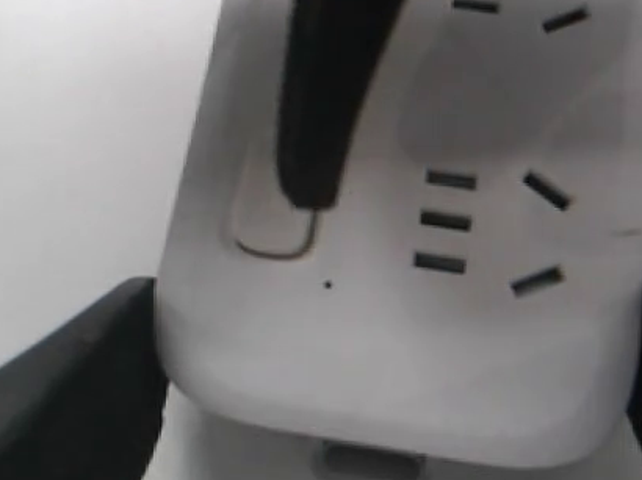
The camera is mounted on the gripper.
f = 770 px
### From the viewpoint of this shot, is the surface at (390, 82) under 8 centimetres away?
No

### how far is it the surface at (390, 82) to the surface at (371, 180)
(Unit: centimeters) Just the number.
1.6

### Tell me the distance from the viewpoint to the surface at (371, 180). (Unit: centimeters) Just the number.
11.4

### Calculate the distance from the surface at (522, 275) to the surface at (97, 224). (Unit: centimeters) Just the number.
8.0

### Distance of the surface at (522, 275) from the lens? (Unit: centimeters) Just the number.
10.9

